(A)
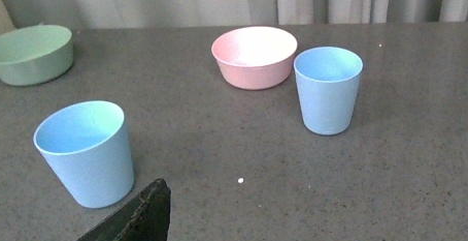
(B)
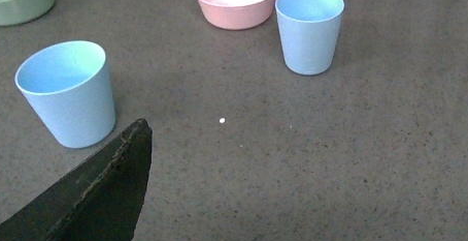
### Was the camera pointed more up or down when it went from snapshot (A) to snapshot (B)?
down

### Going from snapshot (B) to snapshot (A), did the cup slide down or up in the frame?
down

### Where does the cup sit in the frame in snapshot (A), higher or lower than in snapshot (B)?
lower

